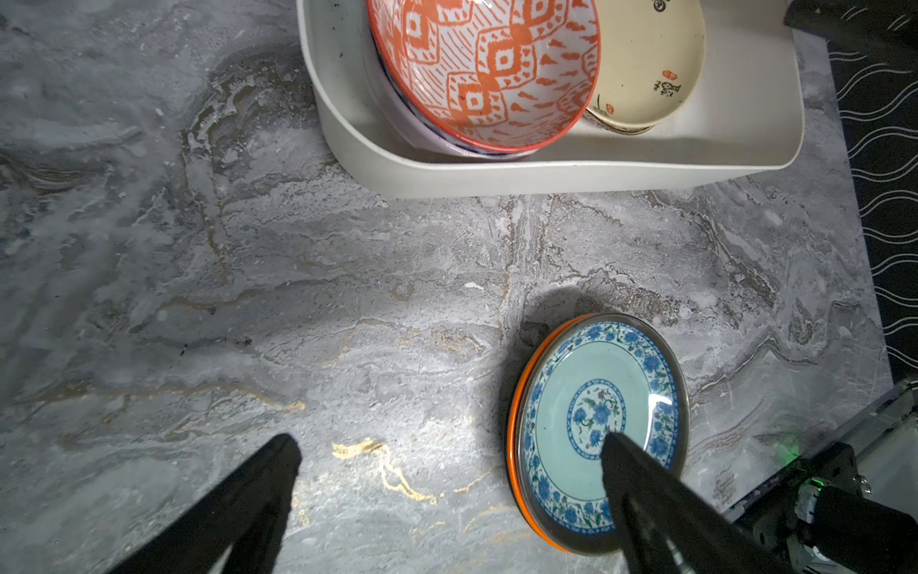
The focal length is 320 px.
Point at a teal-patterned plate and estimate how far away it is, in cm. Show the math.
Position in the image: (604, 383)
Opposite edges: (530, 510), (667, 345)
Apparent span = sqrt((667 - 530)^2 + (510 - 345)^2) = 214 px
True span: about 15.0 cm
Depth = focal length * true span / apparent span = 320 * 15.0 / 214 = 22.4 cm
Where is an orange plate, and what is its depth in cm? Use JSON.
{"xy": [537, 355], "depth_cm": 21.3}
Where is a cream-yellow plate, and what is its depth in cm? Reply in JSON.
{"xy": [651, 60], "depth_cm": 27.7}
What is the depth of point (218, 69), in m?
0.18
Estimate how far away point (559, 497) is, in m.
0.22
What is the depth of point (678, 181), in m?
0.25
